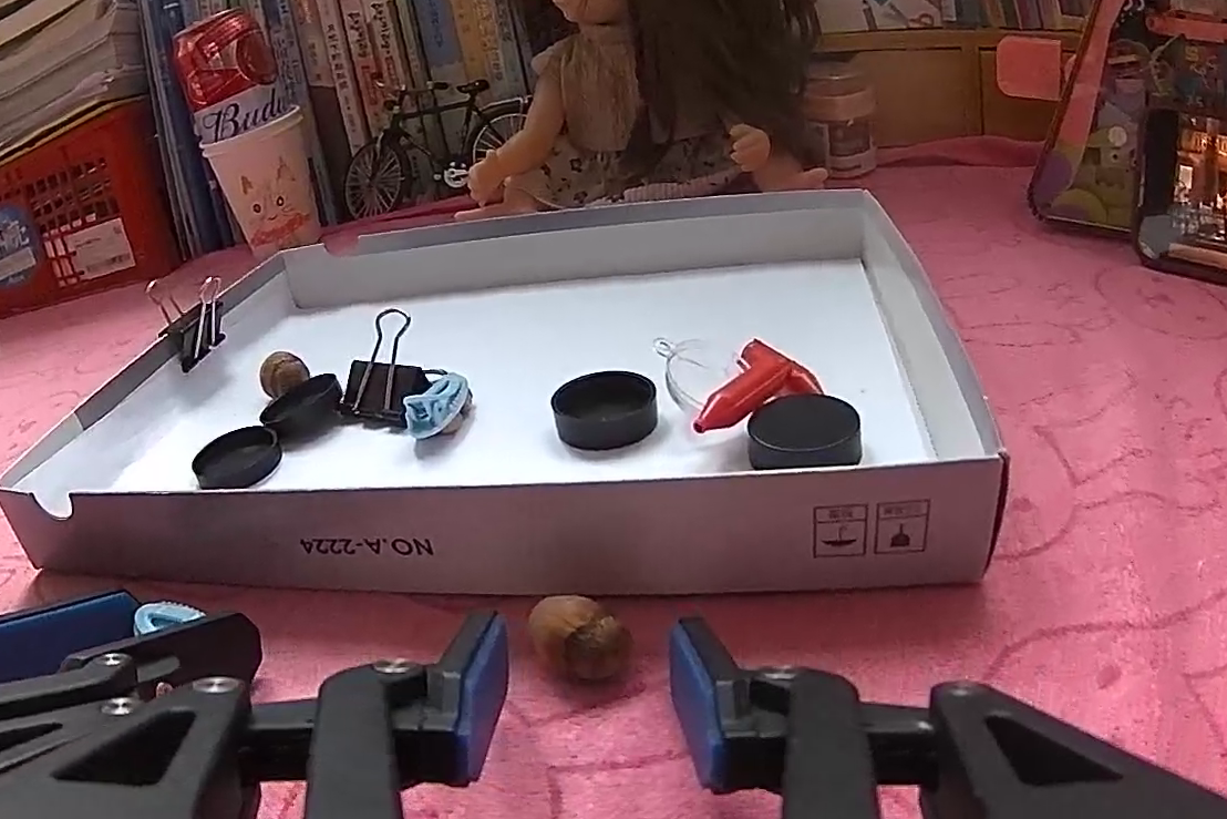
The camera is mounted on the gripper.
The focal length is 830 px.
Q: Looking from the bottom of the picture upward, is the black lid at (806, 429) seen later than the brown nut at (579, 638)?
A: yes
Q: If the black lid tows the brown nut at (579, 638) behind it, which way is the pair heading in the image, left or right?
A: right
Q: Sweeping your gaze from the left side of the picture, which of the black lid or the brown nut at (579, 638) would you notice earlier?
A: the brown nut
